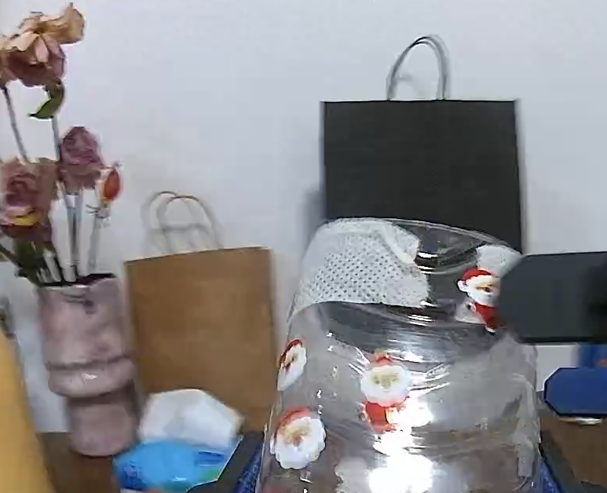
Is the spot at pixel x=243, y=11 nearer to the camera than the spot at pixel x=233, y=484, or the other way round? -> the spot at pixel x=233, y=484
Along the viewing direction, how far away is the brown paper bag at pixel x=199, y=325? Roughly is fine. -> approximately 626 millimeters
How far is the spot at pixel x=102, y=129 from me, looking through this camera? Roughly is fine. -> approximately 666 millimeters
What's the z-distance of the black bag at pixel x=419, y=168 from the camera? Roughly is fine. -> approximately 562 millimeters
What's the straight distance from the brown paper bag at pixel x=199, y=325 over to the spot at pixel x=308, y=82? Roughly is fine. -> approximately 365 millimeters
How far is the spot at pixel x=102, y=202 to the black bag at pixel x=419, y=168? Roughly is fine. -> approximately 359 millimeters
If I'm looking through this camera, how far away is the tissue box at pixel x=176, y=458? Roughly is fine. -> approximately 460 millimeters
